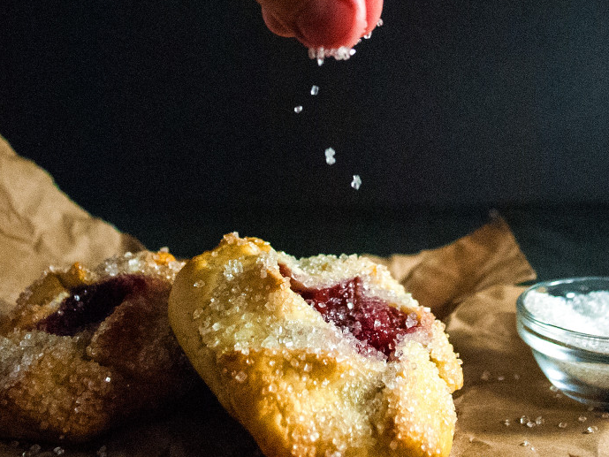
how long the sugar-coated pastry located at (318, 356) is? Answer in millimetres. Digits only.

68

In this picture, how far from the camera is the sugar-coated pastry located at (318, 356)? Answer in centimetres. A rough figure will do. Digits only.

29

